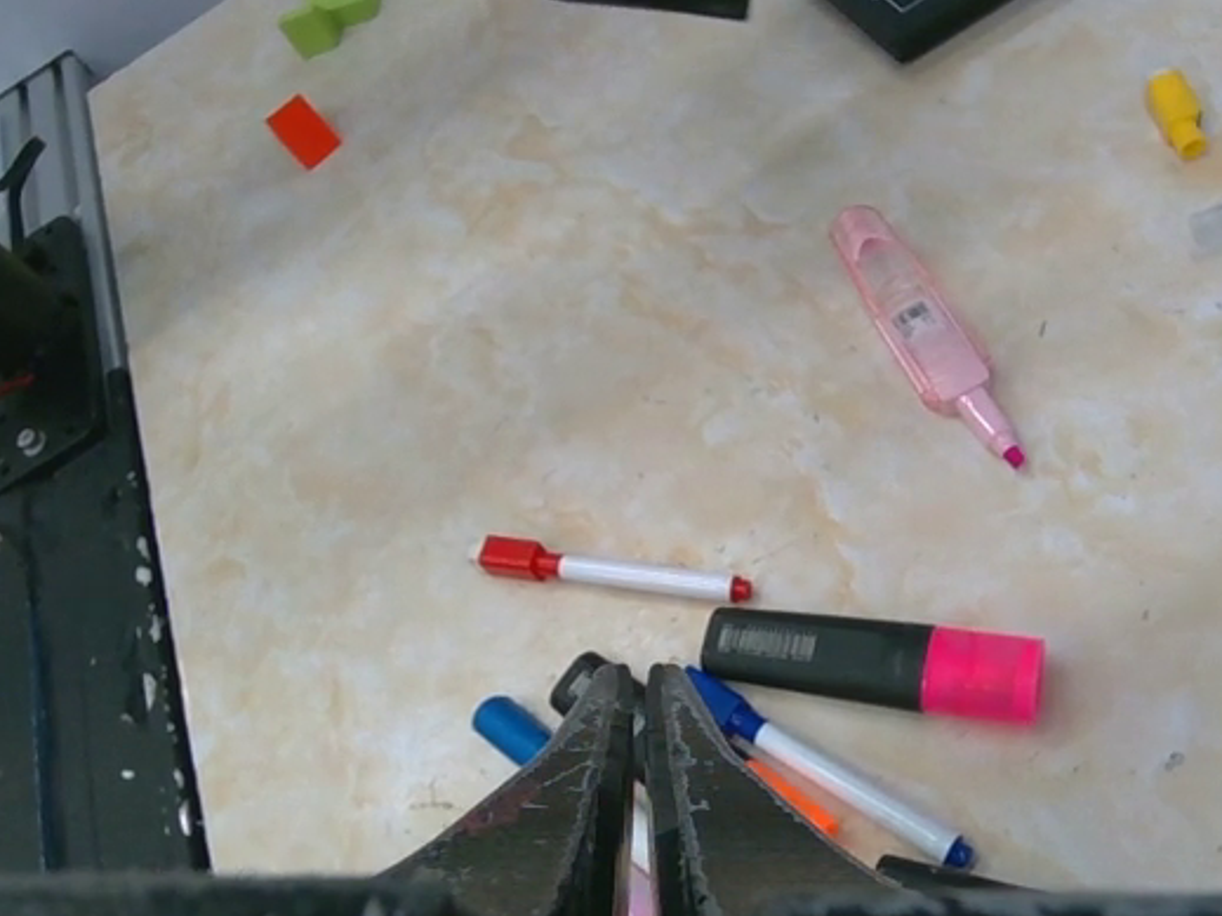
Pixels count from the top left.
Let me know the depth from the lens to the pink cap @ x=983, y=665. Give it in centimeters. About 29.6 cm
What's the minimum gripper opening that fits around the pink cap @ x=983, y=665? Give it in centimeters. About 3.2 cm
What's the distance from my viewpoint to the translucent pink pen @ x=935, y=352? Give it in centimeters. About 35.5 cm
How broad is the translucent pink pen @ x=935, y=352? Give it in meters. About 0.026 m
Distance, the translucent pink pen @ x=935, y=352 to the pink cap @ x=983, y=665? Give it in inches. About 4.7 in
